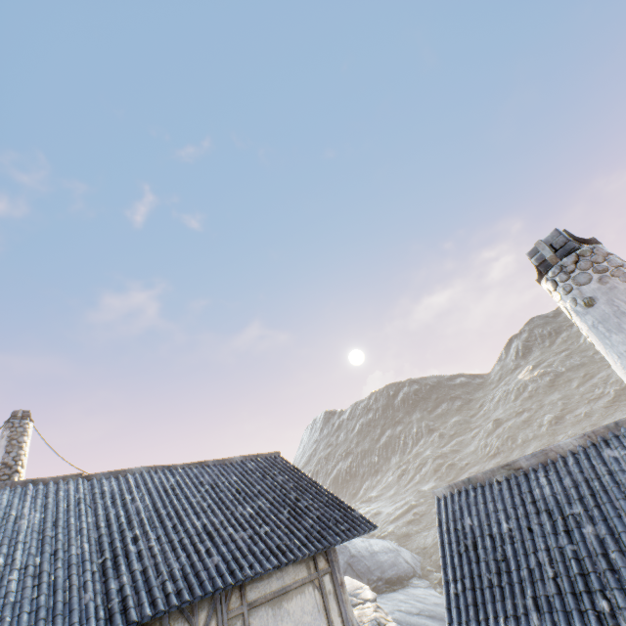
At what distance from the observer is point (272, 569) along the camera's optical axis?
19.4 ft

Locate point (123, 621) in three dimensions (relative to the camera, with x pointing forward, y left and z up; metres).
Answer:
(4.46, 2.70, -4.40)

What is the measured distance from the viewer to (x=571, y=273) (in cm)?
359

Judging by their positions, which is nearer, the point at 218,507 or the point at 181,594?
the point at 181,594

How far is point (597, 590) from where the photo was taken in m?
4.21

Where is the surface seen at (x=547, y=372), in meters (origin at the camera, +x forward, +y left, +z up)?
(68.62, -51.36, -12.97)

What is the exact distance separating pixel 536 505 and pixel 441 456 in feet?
218

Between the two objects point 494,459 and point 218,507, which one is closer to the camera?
point 218,507

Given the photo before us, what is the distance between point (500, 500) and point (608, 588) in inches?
75.9

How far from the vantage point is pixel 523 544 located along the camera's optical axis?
5293 millimetres

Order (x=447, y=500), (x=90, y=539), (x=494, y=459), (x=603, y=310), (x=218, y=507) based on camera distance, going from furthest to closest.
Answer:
1. (x=494, y=459)
2. (x=218, y=507)
3. (x=447, y=500)
4. (x=90, y=539)
5. (x=603, y=310)

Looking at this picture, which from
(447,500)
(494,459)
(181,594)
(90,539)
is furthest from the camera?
(494,459)

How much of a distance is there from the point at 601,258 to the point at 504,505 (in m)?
4.98

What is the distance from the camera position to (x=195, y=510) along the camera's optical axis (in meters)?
7.27

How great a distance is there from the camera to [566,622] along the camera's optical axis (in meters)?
4.25

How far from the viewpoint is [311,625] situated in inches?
246

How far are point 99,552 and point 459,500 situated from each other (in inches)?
280

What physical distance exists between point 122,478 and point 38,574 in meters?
3.31

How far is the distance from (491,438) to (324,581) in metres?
63.0

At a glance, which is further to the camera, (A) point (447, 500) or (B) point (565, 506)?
(A) point (447, 500)

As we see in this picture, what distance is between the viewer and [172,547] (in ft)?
19.7

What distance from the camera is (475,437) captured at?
212 feet

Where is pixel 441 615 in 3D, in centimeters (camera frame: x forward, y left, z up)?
(2209, -908, -2137)
